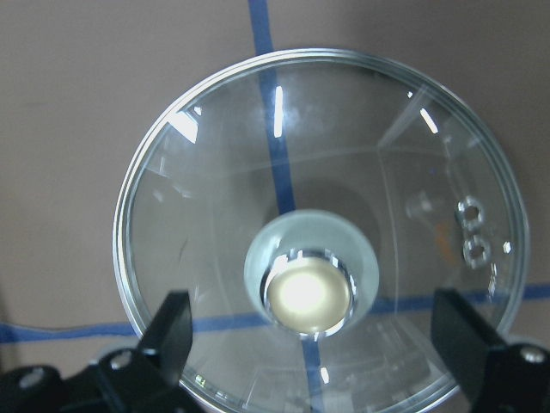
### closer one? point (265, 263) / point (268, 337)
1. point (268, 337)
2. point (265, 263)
2

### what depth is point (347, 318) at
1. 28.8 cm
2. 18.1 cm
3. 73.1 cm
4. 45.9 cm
2

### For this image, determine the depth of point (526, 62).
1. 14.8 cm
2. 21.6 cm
2

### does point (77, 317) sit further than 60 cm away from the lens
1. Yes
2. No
2

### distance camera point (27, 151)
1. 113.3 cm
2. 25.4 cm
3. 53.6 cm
2

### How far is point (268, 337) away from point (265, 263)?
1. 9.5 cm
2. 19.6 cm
1

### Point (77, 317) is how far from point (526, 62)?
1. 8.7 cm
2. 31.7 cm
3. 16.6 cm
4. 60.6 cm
2

